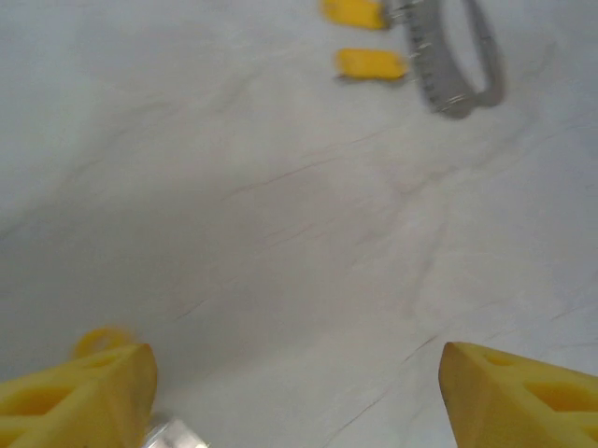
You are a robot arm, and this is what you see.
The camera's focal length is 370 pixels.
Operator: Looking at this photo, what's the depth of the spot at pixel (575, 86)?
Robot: The estimated depth of the spot at pixel (575, 86) from the camera is 30.7 cm.
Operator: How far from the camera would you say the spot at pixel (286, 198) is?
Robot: The spot at pixel (286, 198) lies at roughly 19.0 cm from the camera.
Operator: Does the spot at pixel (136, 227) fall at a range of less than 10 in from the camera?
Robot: Yes
